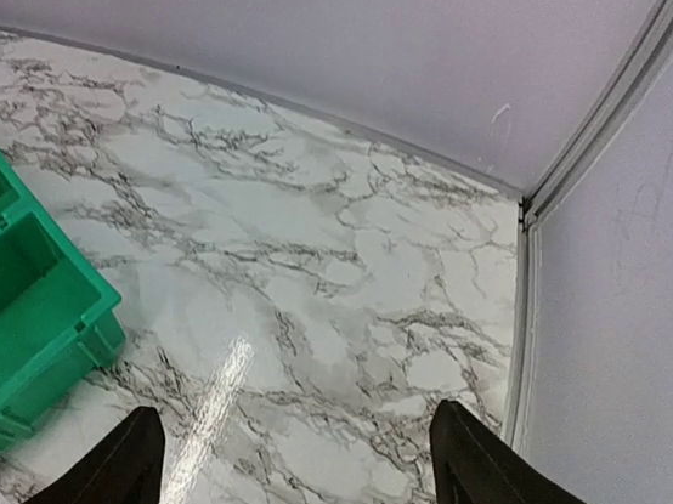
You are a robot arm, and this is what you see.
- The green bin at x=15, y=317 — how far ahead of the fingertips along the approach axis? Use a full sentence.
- The gripper's remaining advance to be level with the green bin is 17.2 cm.
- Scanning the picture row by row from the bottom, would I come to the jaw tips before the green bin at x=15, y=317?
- Yes.
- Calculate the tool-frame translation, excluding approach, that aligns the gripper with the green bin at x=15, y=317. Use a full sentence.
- The alignment correction needed for the green bin at x=15, y=317 in the gripper's own frame is 24.2 cm to the left and 12.1 cm down.
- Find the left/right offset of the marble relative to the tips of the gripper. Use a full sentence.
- The horizontal offset in the image from the tool tip to the marble is 1.7 cm to the right.
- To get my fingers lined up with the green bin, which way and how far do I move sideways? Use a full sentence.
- The lateral shift required before the jaws line up with the green bin is 24.2 cm to the left.
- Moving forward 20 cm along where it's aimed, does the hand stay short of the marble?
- Yes.
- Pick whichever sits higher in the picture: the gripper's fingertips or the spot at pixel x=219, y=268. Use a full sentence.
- In the picture, the spot at pixel x=219, y=268 appears higher than the gripper's fingertips.
